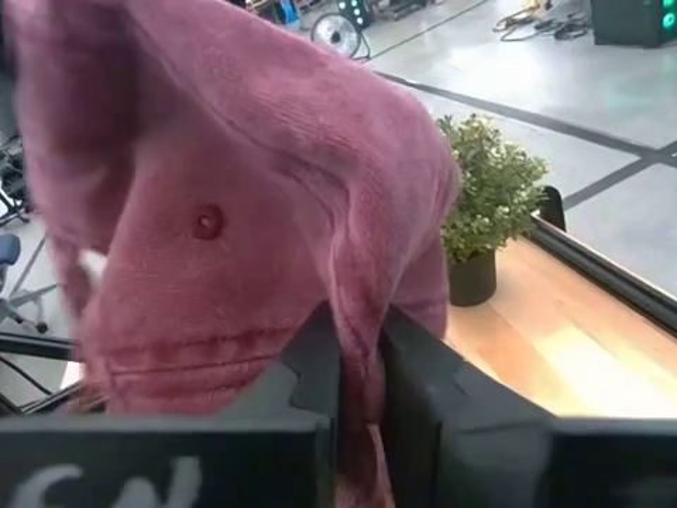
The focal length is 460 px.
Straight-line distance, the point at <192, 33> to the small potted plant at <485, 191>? 14.1 inches
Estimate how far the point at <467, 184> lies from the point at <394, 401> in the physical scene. 14.1 inches
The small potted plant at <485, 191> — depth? 16.5 inches
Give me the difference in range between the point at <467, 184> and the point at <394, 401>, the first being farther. 13.0 inches
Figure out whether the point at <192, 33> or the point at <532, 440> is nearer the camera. the point at <532, 440>
